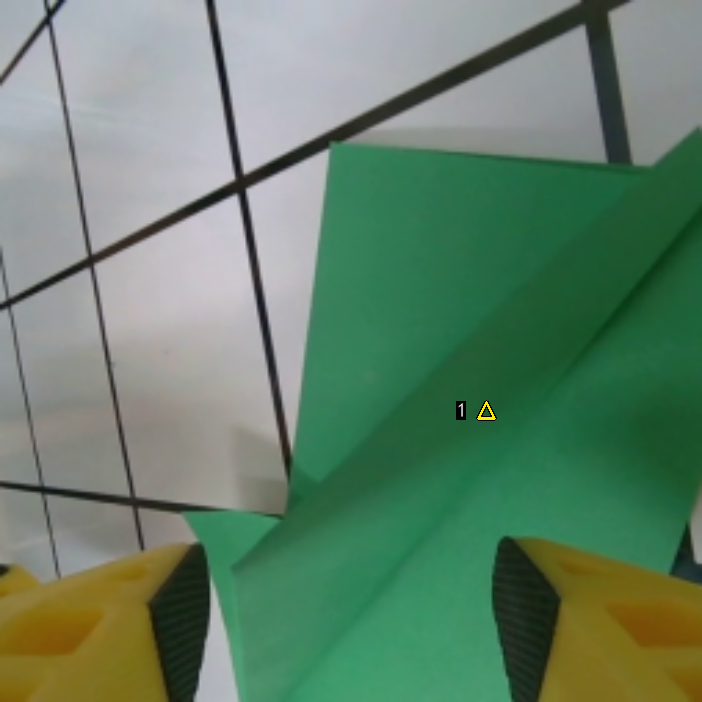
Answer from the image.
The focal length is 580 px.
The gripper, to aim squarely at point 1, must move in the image up.
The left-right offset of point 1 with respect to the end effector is 0.03 m to the right.
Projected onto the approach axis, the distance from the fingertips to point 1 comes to 0.03 m.
